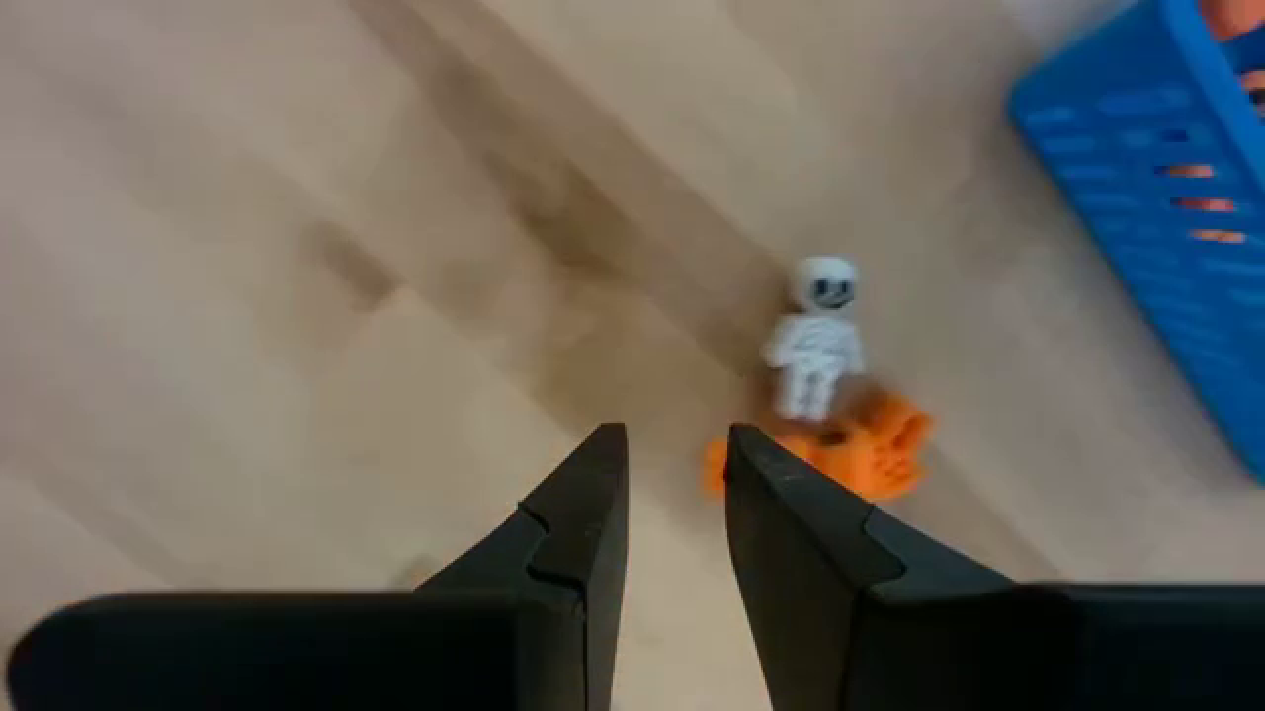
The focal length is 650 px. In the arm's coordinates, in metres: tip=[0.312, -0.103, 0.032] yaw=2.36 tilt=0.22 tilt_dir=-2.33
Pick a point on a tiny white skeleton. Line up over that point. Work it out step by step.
Tiny white skeleton: pixel (811, 340)
Spot straight below the gripper: (675, 409)
Error right in the picture ≈ 0.028 m
Error up in the picture ≈ 0.017 m
Picture right, in the arm's axes = (cos(yaw), sin(yaw)) = (cos(2.36), sin(2.36)) = (-0.710, 0.704)
Picture up, in the arm's axes = (-sin(yaw), cos(yaw)) = (-0.704, -0.710)
Move = error right · picture right + error up · picture up = 0.028 · (-0.710, 0.704) + 0.017 · (-0.704, -0.710) = (-0.032, 0.008) m
Goal = tip + move = (0.312, -0.103) + (-0.032, 0.008) = (0.280, -0.095) m
Length of the move = √((-0.032)² + 0.008²) = 0.033 m
Lined up to begin with (within 0.02 m)? 0.033 ≥ 0.02, so no
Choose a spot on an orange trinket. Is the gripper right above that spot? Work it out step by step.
Orange trinket: pixel (868, 445)
Spot straight below the gripper: (675, 409)
Error right in the picture ≈ 0.041 m
Error up in the picture ≈ -0.004 m
Picture right, in the arm's axes = (cos(yaw), sin(yaw)) = (cos(2.36), sin(2.36)) = (-0.710, 0.704)
Picture up, in the arm's axes = (-sin(yaw), cos(yaw)) = (-0.704, -0.710)
Move = error right · picture right + error up · picture up = 0.041 · (-0.710, 0.704) + (-0.004) · (-0.704, -0.710) = (-0.026, 0.032) m
Goal = tip + move = (0.312, -0.103) + (-0.026, 0.032) = (0.286, -0.071) m
Length of the move = √((-0.026)² + 0.032²) = 0.041 m
Lined up (within 0.02 m)? 0.041 ≥ 0.02, so no
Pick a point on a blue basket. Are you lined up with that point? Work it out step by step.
Blue basket: pixel (1167, 198)
Spot straight below the gripper: (675, 409)
Error right in the picture ≈ 0.086 m
Error up in the picture ≈ 0.046 m
Picture right, in the arm's axes = (cos(yaw), sin(yaw)) = (cos(2.36), sin(2.36)) = (-0.710, 0.704)
Picture up, in the arm's axes = (-sin(yaw), cos(yaw)) = (-0.704, -0.710)
Move = error right · picture right + error up · picture up = 0.086 · (-0.710, 0.704) + 0.046 · (-0.704, -0.710) = (-0.093, 0.028) m
Goal = tip + move = (0.312, -0.103) + (-0.093, 0.028) = (0.219, -0.075) m
Length of the move = √((-0.093)² + 0.028²) = 0.097 m
Lined up (within 0.02 m)? 0.097 ≥ 0.02, so no
